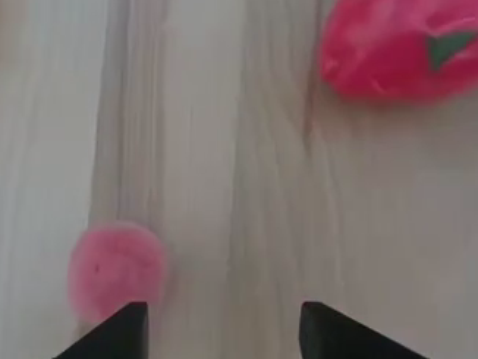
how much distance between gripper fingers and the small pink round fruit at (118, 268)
39 millimeters

